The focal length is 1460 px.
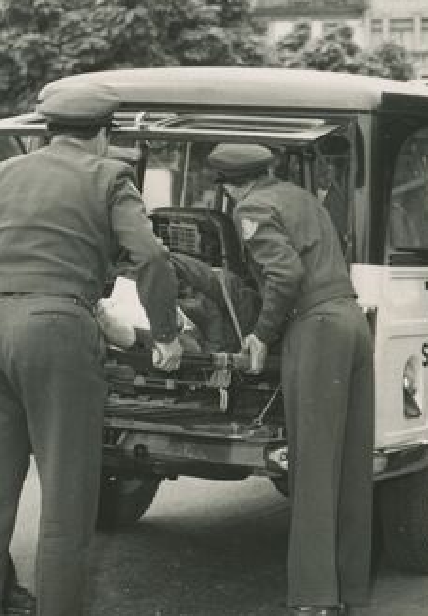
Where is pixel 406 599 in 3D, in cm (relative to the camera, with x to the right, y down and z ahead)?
(85, 130, 650)

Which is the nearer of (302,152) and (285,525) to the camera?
(302,152)

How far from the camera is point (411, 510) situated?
21.9ft

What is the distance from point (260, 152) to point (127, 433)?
1312mm

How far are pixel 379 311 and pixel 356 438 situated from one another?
0.58 metres

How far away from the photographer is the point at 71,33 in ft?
81.8

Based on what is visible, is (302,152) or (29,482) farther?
(29,482)

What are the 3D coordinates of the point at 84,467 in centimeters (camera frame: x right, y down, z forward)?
(-47, 57, 532)

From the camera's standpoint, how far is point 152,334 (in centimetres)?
548

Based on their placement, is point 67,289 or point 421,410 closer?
point 67,289

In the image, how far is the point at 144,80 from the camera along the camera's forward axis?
6.63 m

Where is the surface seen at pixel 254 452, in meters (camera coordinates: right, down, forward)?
(0.16, 0.58, 5.90)

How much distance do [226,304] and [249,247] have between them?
1.61ft

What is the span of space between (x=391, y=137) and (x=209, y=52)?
1976 centimetres

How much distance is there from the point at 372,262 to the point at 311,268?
0.42 meters

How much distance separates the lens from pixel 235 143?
619 cm

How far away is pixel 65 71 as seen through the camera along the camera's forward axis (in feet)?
81.8

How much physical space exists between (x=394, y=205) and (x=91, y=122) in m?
1.55

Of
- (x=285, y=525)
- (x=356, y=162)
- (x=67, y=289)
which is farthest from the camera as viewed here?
(x=285, y=525)

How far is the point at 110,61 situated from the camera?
25088mm

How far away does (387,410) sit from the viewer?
6204mm

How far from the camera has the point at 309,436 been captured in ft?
18.9

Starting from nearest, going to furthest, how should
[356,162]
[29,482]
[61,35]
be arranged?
[356,162] < [29,482] < [61,35]
